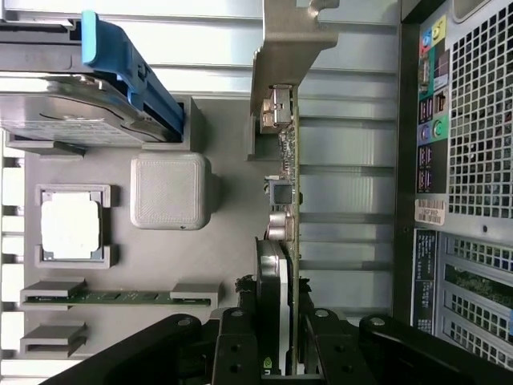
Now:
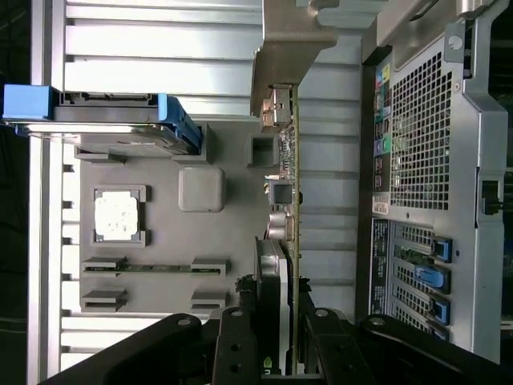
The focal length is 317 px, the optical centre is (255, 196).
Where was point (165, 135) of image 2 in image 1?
[112, 100]
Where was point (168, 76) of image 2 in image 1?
[143, 41]
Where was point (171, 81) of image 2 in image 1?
[151, 48]
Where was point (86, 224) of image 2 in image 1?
[30, 236]
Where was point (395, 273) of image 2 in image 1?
[448, 303]
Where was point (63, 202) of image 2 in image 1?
[4, 207]
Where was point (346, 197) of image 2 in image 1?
[378, 201]
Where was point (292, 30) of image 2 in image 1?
moved
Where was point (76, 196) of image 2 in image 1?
[21, 199]
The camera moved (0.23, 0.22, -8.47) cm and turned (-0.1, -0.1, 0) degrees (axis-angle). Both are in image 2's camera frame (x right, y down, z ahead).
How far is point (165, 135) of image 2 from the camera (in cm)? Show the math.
In image 1: (112, 100)
Lens distortion: small
Corrected for the turn = (112, 100) rotated by (0.1, 0.1, 0) degrees = (113, 99)
Disparity in x = 113 - 165 = -52 px
Pixels from centre = 113 - 255 = -142 px
Depth = (focal length * move right - pixels from centre * move ahead) / disparity = (317 * 0.23 - (-142) * (-8.47)) / (-52) = (72.91 - 1202.74) / (-52) = -1129.83 / (-52) = 21.7 cm
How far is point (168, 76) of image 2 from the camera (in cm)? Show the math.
In image 1: (143, 41)
Lens distortion: small
Corrected for the turn = (143, 41) rotated by (0.1, 0.1, 0) degrees = (144, 40)
Disparity in y = 40 - 76 = -36 px
Pixels from centre = 40 - 196 = -156 px
Depth = (focal length * move down - pixels from centre * move ahead) / disparity = (317 * 0.22 - (-156) * (-8.47)) / (-36) = (69.74 - 1321.32) / (-36) = -1251.58 / (-36) = 34.8 cm
